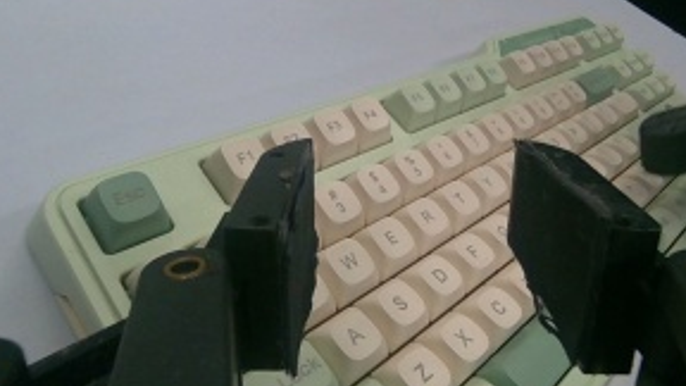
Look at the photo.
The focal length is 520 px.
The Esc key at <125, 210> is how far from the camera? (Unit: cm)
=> Looks like 13.8 cm.
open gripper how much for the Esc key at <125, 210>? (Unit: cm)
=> 2.0 cm
